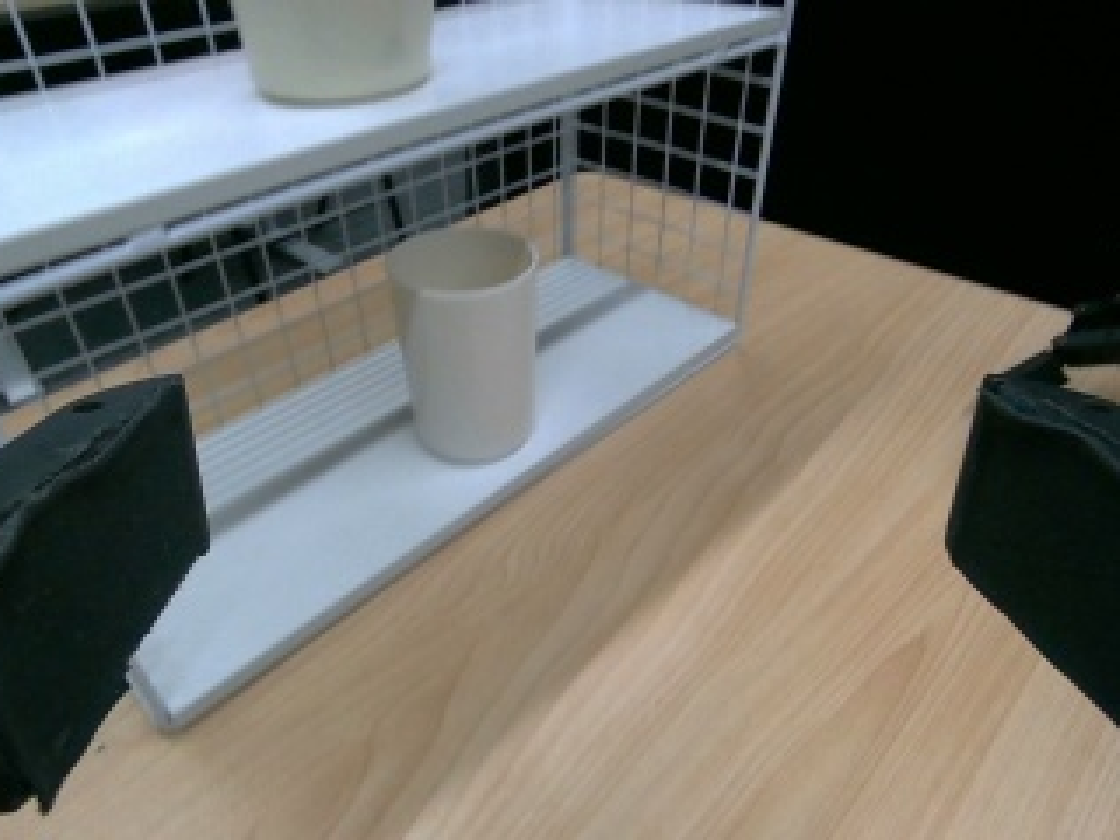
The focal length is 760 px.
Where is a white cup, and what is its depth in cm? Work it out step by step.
Pixel: (463, 271)
Opposite edges: (463, 229), (463, 460)
Apparent size = 460 − 229 = 231 px
Physical size ≈ 11.8 cm
Depth = focal length × physical size ÷ apparent size = 760 × 11.8 ÷ 231 = 38.8 cm
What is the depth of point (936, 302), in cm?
55.4
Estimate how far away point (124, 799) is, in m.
0.282
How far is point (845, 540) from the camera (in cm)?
37.2
